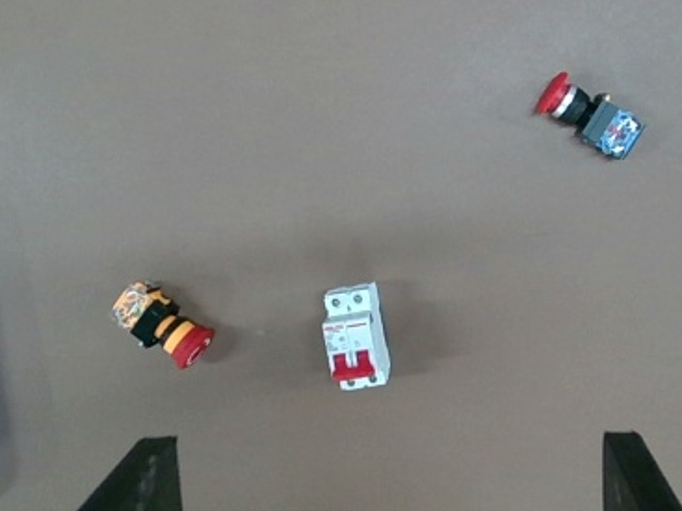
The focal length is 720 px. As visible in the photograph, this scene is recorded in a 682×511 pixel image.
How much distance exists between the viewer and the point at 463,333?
59.8cm

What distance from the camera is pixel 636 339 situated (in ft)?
1.881

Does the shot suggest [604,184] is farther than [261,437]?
No

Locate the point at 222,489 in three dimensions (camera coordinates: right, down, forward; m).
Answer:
(-0.099, 0.200, 0.659)

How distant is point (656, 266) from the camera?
56.0 cm

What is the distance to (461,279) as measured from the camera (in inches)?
23.27

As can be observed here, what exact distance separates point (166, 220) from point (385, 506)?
1.004 ft

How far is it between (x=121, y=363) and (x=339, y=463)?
0.205m

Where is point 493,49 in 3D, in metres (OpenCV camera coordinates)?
(0.122, -0.166, 0.556)

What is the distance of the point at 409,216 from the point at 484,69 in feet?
0.440

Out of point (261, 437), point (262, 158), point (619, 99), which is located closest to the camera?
point (619, 99)

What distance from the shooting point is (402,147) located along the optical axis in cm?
58.2

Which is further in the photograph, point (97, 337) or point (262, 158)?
point (97, 337)

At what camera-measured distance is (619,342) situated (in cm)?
57.6

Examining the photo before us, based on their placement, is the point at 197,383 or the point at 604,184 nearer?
the point at 604,184

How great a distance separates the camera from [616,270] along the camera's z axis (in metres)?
0.567

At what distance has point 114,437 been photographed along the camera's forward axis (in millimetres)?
669

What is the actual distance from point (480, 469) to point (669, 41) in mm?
386

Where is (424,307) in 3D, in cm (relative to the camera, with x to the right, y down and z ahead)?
(7.1, 4.2, 60.1)

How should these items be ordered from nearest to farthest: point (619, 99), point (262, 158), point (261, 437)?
point (619, 99), point (262, 158), point (261, 437)

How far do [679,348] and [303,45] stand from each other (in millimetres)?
396

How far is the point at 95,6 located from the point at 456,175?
0.330 metres

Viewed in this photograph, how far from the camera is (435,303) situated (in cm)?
59.8
